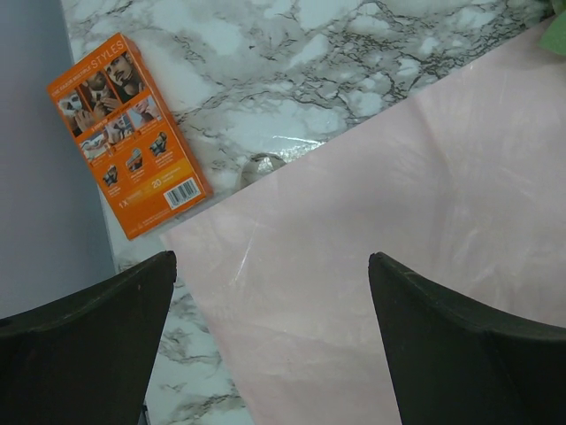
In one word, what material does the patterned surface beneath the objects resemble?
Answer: Marble
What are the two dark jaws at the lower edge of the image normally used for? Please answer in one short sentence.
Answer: They are normally used for grasping and holding objects.
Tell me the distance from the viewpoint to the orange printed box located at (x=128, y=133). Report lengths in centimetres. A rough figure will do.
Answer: About 33 cm.
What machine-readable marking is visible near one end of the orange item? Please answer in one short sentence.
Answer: It bears a barcode made of dark lines on a white background.
